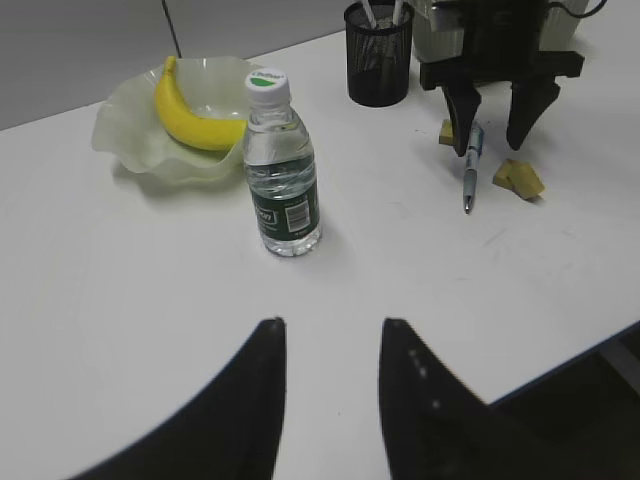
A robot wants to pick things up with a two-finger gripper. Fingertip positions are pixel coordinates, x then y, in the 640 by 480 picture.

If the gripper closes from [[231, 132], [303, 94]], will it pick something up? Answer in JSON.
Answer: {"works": true}

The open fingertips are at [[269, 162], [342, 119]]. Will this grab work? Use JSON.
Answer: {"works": false, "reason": "misses"}

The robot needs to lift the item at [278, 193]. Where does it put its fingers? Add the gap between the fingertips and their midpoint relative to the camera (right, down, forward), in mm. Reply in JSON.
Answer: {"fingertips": [[238, 137], [311, 99]], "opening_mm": 68, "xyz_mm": [-33, -78, 367]}

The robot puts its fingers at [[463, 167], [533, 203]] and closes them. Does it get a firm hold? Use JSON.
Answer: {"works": false, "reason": "slips"}

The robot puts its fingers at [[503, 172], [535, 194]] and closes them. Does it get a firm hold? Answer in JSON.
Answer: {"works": false, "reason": "too_narrow"}

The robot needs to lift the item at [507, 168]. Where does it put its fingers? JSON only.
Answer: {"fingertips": [[505, 199], [535, 166]]}

